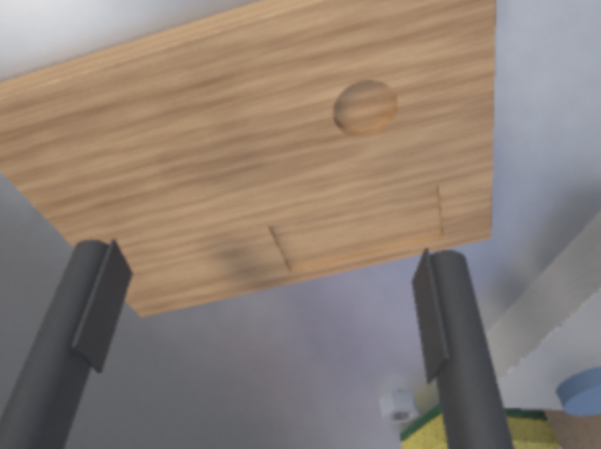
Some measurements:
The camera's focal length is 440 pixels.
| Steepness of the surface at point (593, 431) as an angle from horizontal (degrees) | 90 |
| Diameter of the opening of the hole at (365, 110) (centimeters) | 2.3 |
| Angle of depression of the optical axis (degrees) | 44 |
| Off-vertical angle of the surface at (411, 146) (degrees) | 90 |
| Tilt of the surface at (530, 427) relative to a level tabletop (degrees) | 89 |
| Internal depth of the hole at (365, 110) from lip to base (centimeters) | 0.6 |
